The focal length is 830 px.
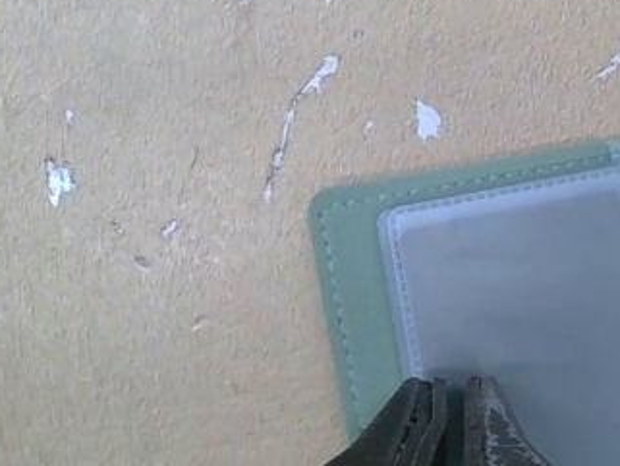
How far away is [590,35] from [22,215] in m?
0.114

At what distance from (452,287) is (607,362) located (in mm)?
33

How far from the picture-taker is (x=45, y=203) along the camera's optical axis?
0.172 m

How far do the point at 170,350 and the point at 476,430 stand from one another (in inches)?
2.90

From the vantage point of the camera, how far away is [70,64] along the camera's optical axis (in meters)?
0.171

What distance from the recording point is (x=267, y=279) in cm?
16.5

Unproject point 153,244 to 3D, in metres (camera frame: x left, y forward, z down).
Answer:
(0.029, 0.169, 0.002)

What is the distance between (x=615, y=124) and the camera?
0.502 feet

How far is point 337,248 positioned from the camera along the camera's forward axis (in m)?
0.163

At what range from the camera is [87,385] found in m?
0.172

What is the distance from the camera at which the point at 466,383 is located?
0.157 m

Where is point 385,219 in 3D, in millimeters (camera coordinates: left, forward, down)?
(-15, 161, -3)

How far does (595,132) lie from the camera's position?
0.504 ft

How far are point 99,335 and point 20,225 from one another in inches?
1.01

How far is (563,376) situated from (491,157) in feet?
0.146

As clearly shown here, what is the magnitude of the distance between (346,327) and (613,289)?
5.2 cm

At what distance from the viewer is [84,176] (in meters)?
0.171

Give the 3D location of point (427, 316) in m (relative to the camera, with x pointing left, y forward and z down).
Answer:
(-0.023, 0.160, 0.016)
